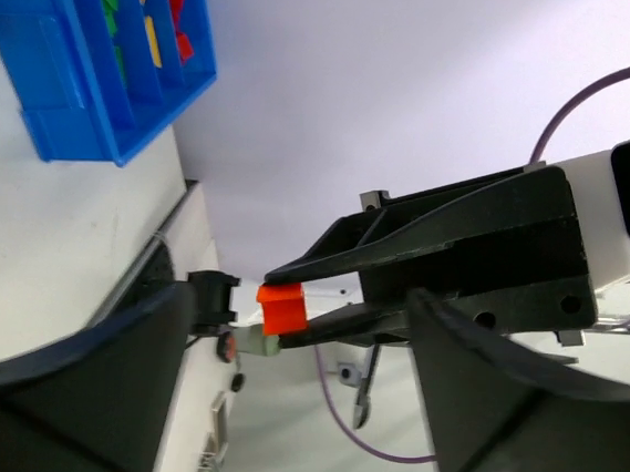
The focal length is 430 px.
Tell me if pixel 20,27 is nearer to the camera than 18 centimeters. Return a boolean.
False

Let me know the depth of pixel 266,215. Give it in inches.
34.4 inches.

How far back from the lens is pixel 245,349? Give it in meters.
1.101 meters.

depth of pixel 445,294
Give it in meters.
0.172 meters.

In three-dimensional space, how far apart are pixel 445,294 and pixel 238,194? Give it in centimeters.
71.5 centimeters.

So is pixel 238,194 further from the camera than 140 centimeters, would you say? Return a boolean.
False

